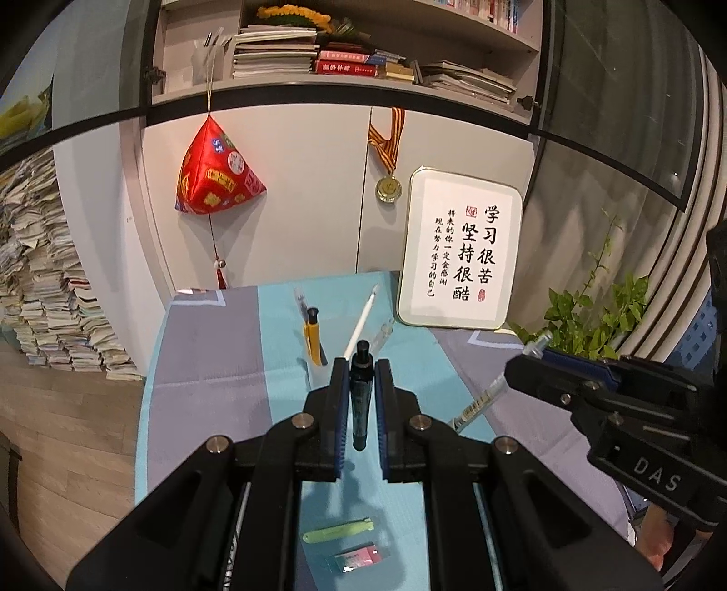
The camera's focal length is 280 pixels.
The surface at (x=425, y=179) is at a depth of 379 mm.
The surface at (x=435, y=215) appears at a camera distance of 392 mm.
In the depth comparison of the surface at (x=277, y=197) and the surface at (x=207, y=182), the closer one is the surface at (x=207, y=182).
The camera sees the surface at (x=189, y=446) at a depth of 236 mm.
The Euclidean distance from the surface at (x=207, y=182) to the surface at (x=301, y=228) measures 291 mm.
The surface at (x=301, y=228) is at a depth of 652 mm.
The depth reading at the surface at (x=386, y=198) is 644 mm.
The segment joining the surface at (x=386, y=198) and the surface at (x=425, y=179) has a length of 275 mm.
